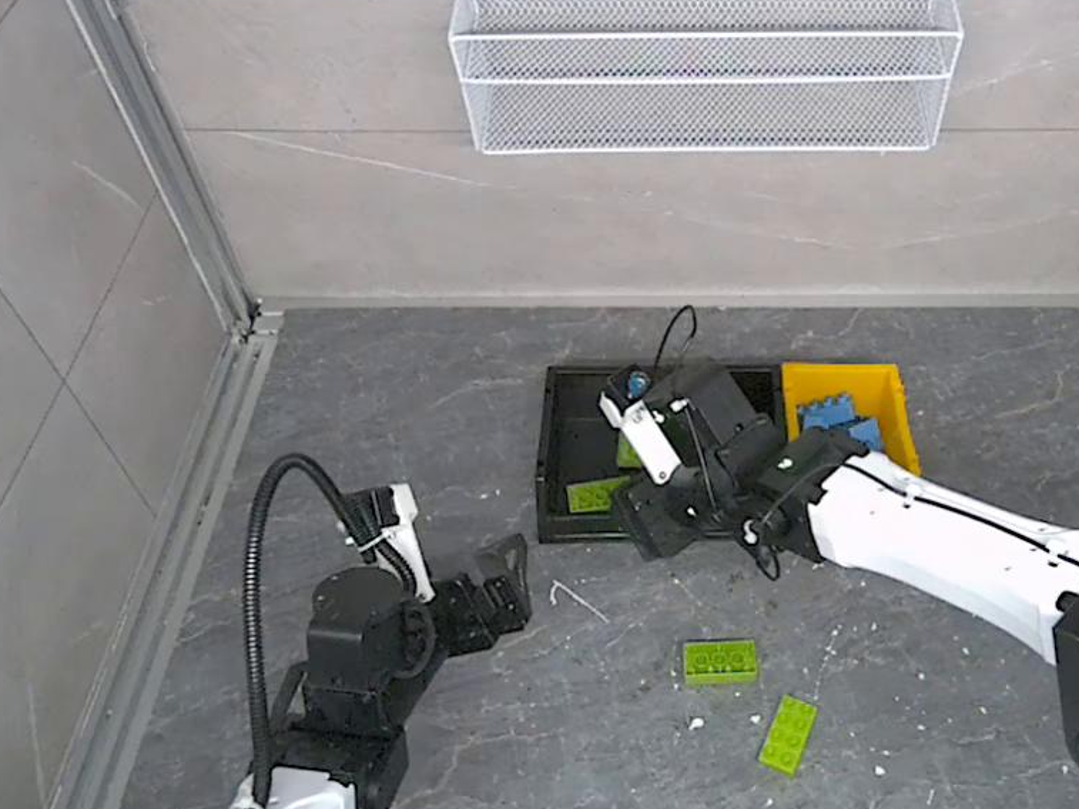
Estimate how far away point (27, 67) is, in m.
0.877
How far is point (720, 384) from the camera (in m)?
0.718
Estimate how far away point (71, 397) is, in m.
0.947
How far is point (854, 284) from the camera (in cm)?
125.8
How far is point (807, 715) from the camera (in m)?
0.905
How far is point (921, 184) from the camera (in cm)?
115.4
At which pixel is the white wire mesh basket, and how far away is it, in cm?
(568, 80), 101.3 cm
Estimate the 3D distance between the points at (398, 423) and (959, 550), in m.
0.714
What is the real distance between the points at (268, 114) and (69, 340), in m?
0.302
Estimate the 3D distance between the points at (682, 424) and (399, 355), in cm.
56.5
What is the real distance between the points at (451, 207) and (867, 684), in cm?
66.8
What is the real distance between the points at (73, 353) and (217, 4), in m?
0.352
